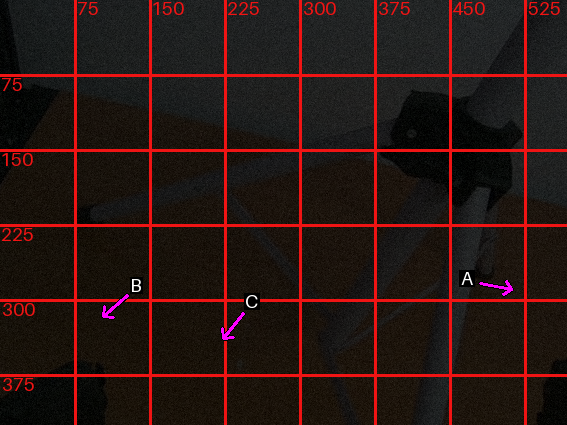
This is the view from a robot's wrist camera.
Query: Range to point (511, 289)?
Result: ~49.0cm
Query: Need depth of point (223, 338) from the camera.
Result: ~37.2cm
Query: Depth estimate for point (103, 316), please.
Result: ~36.1cm
